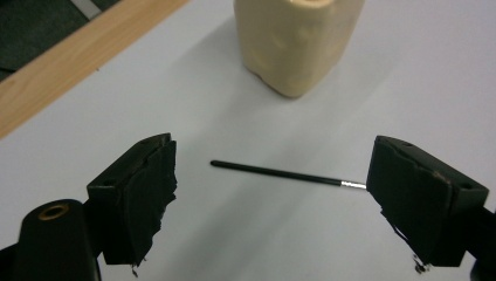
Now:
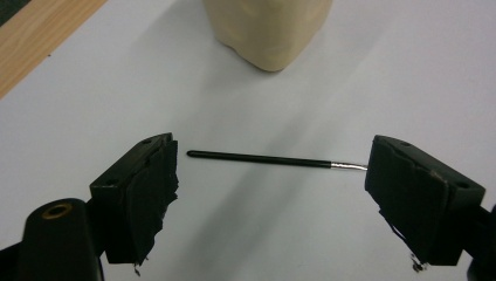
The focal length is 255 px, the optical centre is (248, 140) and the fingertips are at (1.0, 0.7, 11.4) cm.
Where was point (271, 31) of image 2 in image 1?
[296, 61]
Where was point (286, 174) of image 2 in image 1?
[297, 188]
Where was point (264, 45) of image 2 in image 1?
[287, 72]
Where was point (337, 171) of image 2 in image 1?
[347, 189]
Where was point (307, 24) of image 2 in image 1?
[326, 58]
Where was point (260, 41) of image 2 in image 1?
[284, 70]
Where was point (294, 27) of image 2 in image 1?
[315, 60]
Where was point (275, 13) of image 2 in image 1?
[300, 47]
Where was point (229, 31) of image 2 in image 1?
[258, 59]
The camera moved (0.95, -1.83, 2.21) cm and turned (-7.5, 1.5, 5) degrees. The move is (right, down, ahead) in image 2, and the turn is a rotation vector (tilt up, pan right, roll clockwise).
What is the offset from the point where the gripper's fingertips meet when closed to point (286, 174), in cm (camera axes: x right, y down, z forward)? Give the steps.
In image 1: (297, 188)
Lens distortion: small
Corrected for the turn = (297, 188) rotated by (7.5, -1.5, -5) degrees = (292, 150)
Parallax in y = 150 - 174 = -24 px
Pixels from centre = 150 - 140 = 10 px
Depth = (focal length · move down - pixels from centre · move ahead) / parallax = (255 · (-1.83) - 10 · 2.21) / (-24) = (-466.65 - 22.1) / (-24) = -488.75 / (-24) = 20.4 cm
Right of the camera = (x - centre x) · depth / focal length = (286 - 248) · 20.4 / 255 = 3.0 cm
Down from the camera = (y - centre y) · depth / focal length = (174 - 140) · 20.4 / 255 = 2.7 cm
From the fingertips = (right, down, depth) - fingertips = (3.0, 2.7, 20.4) - (1.0, 0.7, 11.4) = (2.0, 2.0, 9.0) cm
If I closed now, would that point be between the fingertips? no
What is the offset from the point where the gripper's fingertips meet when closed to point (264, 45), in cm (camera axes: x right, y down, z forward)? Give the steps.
In image 1: (287, 72)
Lens distortion: small
Corrected for the turn = (287, 72) rotated by (7.5, -1.5, -5) degrees = (274, 32)
Parallax in y = 32 - 45 = -13 px
Pixels from centre = 32 - 140 = -108 px
Depth = (focal length · move down - pixels from centre · move ahead) / parallax = (255 · (-1.83) - (-108) · 2.21) / (-13) = (-466.65 - (-238.68)) / (-13) = -227.97 / (-13) = 17.5 cm
Right of the camera = (x - centre x) · depth / focal length = (264 - 248) · 17.5 / 255 = 1.1 cm
Down from the camera = (y - centre y) · depth / focal length = (45 - 140) · 17.5 / 255 = -6.5 cm
From the fingertips = (right, down, depth) - fingertips = (1.1, -6.5, 17.5) - (1.0, 0.7, 11.4) = (0.1, -7.2, 6.1) cm
If I closed now, would that point be between the fingertips? no
